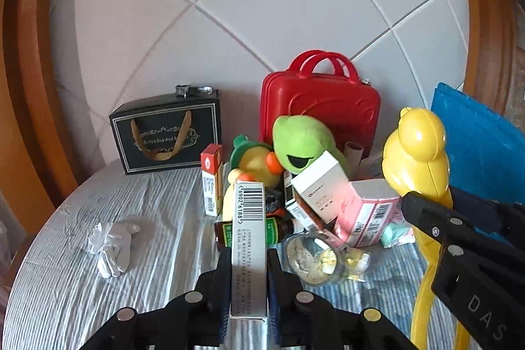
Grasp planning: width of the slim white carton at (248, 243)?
~1.7 centimeters.

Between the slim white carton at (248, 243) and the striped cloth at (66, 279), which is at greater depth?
The striped cloth.

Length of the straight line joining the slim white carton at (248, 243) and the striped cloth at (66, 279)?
~40.3 centimeters.

